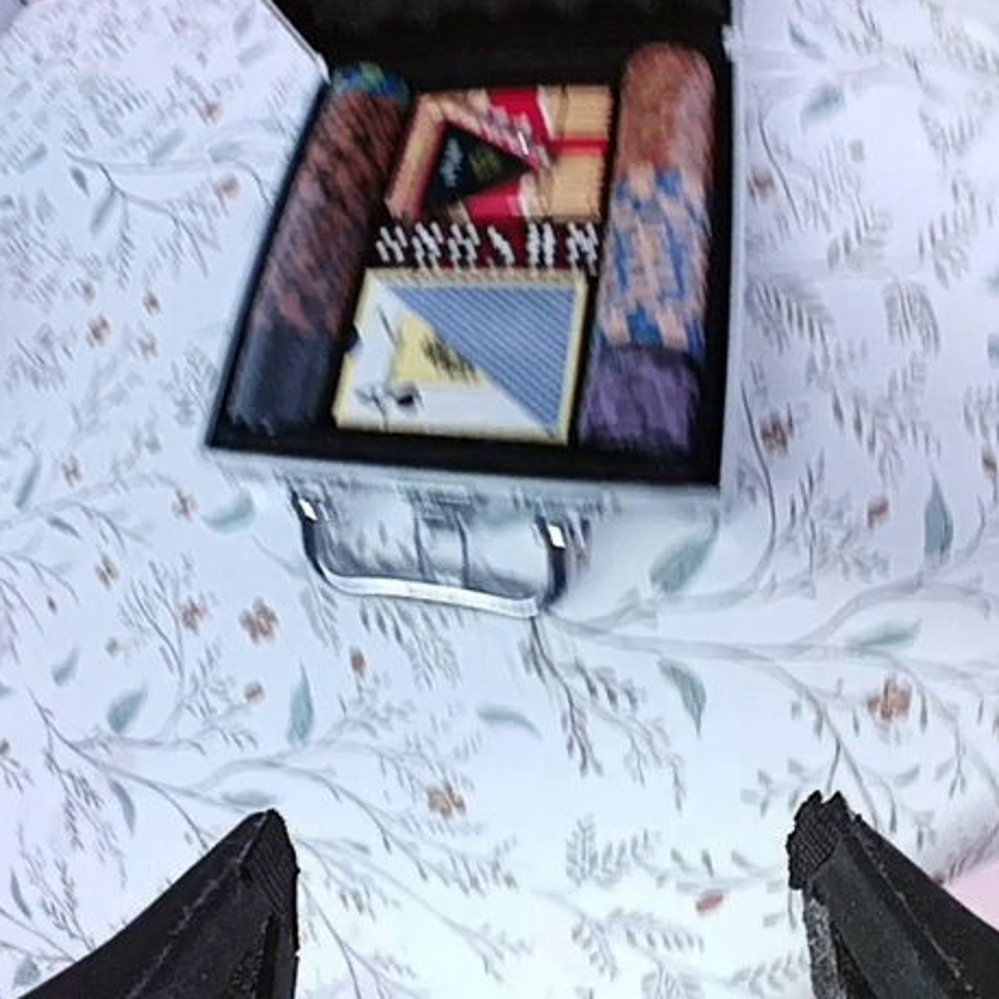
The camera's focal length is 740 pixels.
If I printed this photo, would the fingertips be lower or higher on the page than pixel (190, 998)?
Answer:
The fingertips are higher in the photo.
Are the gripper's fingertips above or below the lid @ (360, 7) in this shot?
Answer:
The gripper's fingertips appear below the lid @ (360, 7) in the shot.
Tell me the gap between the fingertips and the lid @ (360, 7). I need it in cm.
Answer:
32.4 centimetres in a straight line.
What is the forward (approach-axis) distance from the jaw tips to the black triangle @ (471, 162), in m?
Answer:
Still 0.258 metres.
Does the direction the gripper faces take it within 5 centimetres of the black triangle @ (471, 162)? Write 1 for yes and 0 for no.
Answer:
0
